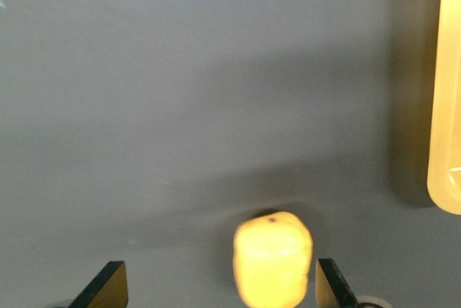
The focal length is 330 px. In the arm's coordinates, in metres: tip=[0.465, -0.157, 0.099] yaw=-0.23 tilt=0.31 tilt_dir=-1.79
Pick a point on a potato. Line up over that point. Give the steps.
Potato: pixel (273, 243)
Going straight down, the gripper lands at: (229, 184)
Offset right in the image ≈ 0.032 m
Offset up in the image ≈ -0.025 m
Image right, in the arm's axes = (cos(yaw), sin(yaw)) = (cos(-0.23), sin(-0.23)) = (0.974, -0.228)
Image up, in the arm's axes = (-sin(yaw), cos(yaw)) = (0.228, 0.974)
Move = offset right × image right + offset up × image up = 0.032 × (0.974, -0.228) + (-0.025) × (0.228, 0.974) = (0.025, -0.032) m
Goal = tip + move = (0.465, -0.157) + (0.025, -0.032) = (0.490, -0.189) m
Distance to move = √(0.025² + (-0.032)²) = 0.041 m
Lined up already (within 0.02 m)? 0.041 ≥ 0.02, so no
